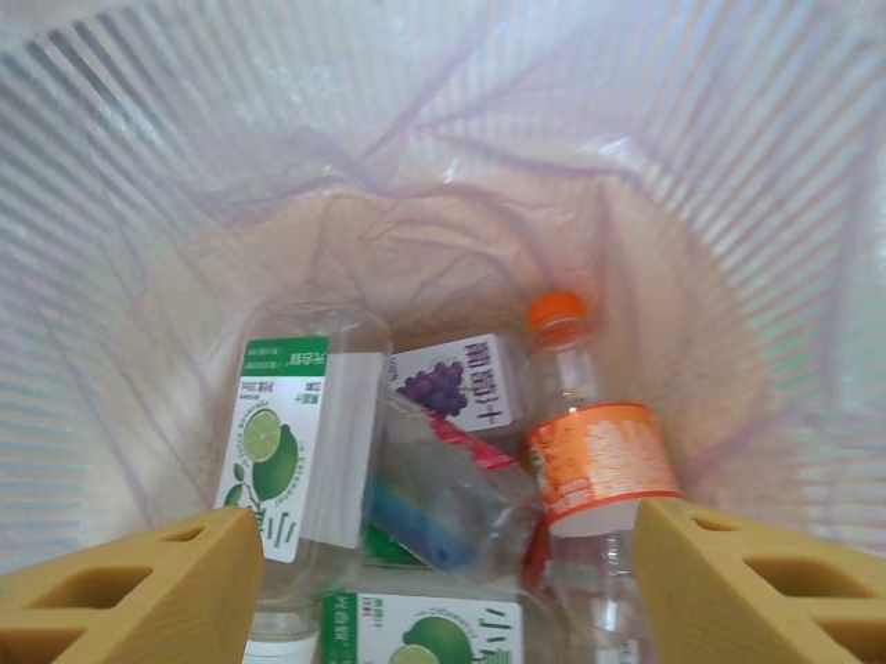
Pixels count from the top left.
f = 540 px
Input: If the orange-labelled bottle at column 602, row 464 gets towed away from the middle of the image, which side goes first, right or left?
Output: right
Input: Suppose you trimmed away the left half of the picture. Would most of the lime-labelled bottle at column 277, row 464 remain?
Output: no
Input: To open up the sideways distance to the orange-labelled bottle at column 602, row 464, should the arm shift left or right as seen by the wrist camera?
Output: left
